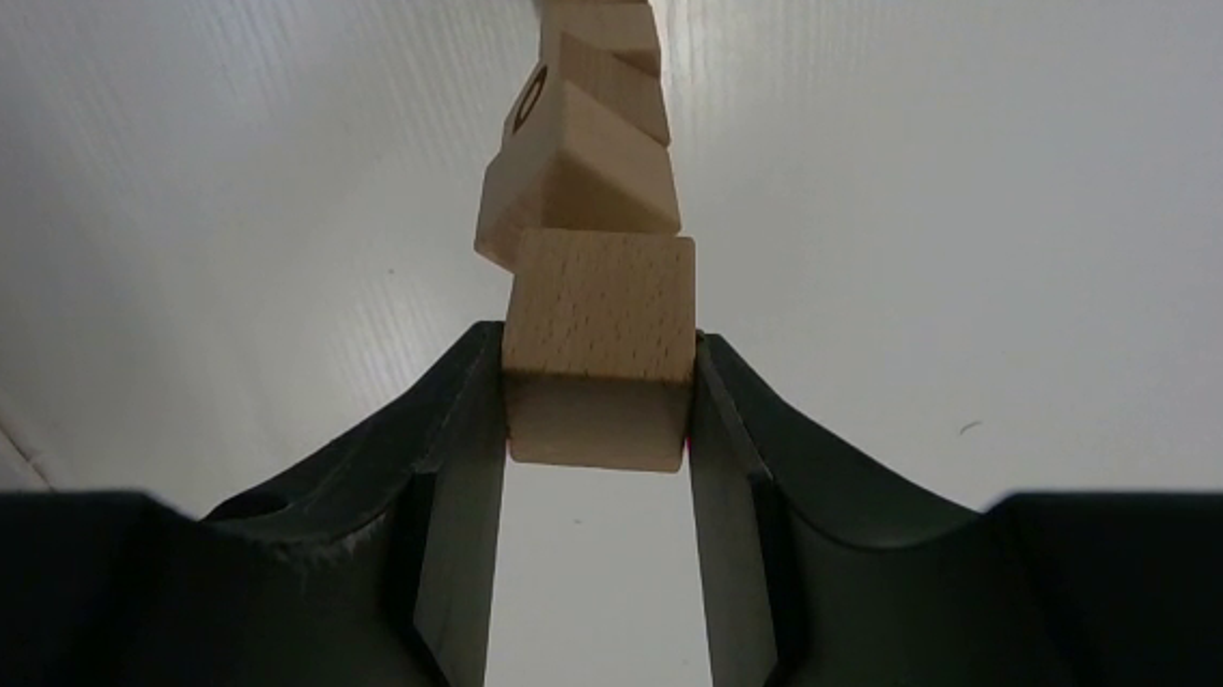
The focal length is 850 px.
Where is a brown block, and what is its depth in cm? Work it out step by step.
Position in the image: (623, 31)
Opposite edges: (541, 36), (657, 41)
Apparent span = sqrt((657 - 541)^2 + (41 - 36)^2) = 116 px
Actual span: about 2.9 cm
Distance = focal length * actual span / apparent span = 850 * 2.9 / 116 = 21.2 cm
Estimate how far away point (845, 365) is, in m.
0.361
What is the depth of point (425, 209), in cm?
30.5
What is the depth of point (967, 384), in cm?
37.2
